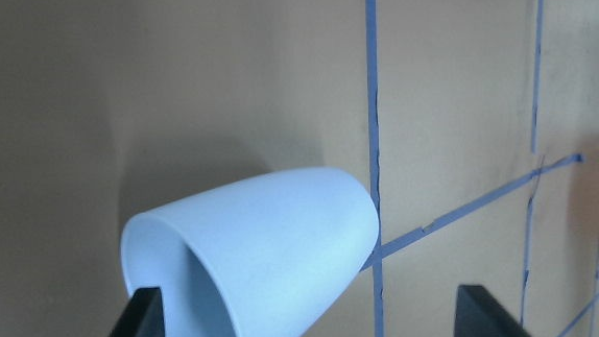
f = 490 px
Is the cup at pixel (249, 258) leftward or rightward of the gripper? Left.
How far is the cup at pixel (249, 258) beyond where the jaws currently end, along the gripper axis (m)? It's 0.024 m.
